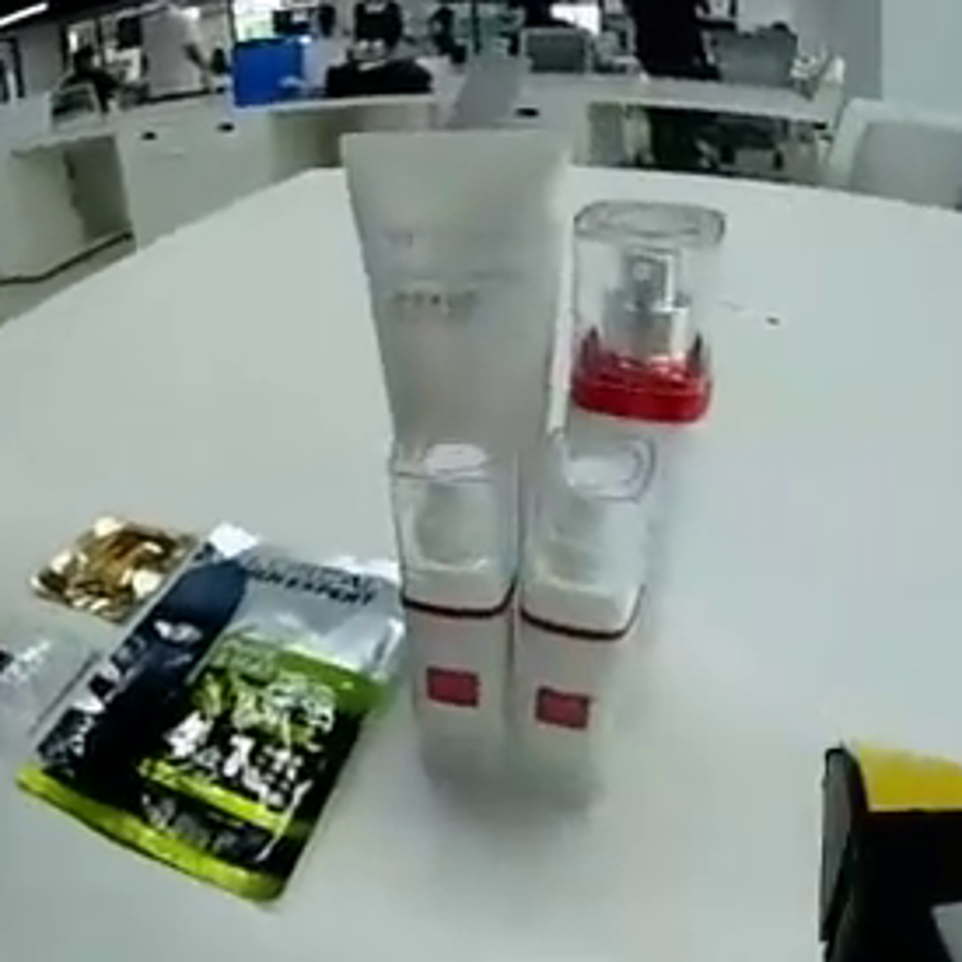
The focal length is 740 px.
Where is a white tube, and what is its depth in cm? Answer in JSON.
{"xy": [456, 211], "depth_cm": 18.5}
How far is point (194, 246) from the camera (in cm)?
85.0
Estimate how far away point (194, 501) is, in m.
0.38
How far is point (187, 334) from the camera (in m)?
0.60
